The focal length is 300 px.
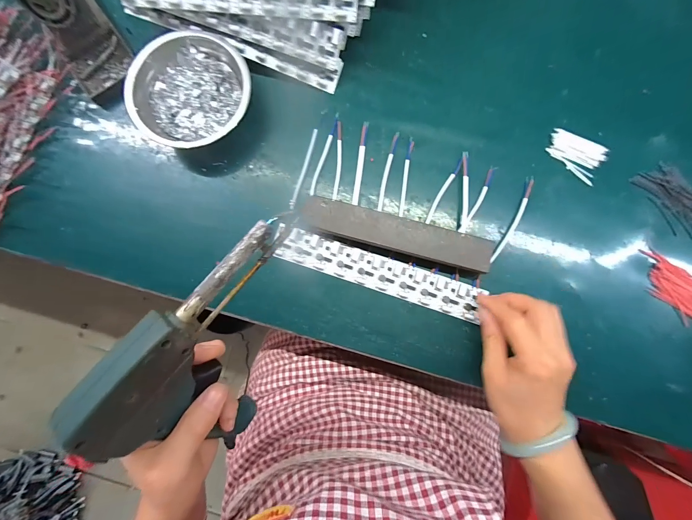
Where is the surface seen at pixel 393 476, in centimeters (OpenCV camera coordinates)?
(4.2, 18.9, 26.2)

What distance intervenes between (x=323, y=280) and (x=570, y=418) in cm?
26.3

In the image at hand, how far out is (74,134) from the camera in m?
0.356

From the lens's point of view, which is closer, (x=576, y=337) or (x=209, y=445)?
(x=209, y=445)

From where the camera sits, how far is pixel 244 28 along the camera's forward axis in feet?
1.062

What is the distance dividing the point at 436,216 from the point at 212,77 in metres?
0.304

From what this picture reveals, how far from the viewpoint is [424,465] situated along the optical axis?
0.335 m

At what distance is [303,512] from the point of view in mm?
210

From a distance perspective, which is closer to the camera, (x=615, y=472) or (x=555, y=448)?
(x=555, y=448)

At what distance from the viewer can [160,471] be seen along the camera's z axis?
0.198 m

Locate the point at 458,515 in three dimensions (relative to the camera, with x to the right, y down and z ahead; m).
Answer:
(0.083, 0.187, 0.220)

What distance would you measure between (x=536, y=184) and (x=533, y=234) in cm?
5.8

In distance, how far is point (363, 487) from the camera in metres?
0.258

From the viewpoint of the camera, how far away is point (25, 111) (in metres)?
0.350

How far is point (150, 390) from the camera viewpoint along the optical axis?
0.585 feet

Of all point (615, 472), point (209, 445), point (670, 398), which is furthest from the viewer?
point (615, 472)

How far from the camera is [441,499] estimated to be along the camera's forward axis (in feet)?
0.765

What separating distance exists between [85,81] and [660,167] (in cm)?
66.8

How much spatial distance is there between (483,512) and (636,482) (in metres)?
0.490

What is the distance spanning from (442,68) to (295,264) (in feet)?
0.954

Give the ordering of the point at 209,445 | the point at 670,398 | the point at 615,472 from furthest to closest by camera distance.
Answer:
the point at 615,472 → the point at 670,398 → the point at 209,445

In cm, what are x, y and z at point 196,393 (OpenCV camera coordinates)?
(-10.6, 9.5, 21.2)
